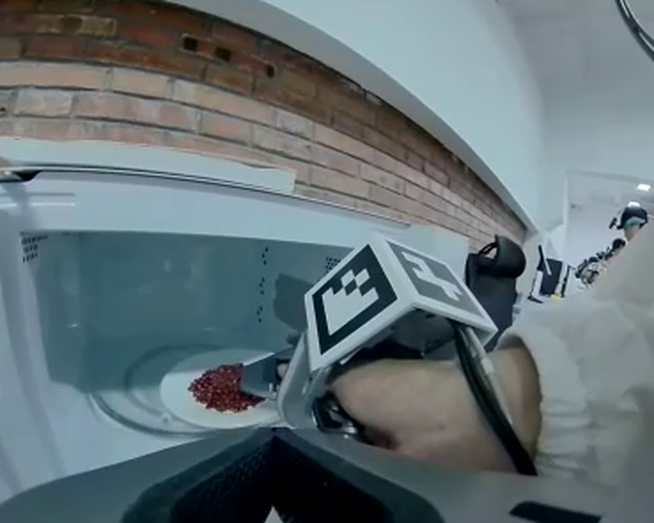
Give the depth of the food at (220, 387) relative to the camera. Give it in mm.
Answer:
272 millimeters
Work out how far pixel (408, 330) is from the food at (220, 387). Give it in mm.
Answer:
234 millimeters
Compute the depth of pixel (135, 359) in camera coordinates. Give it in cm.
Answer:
28.4 centimeters
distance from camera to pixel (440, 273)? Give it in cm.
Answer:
16.3 centimeters
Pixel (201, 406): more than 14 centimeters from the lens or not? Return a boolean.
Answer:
True
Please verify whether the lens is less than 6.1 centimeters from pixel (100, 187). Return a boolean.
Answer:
False
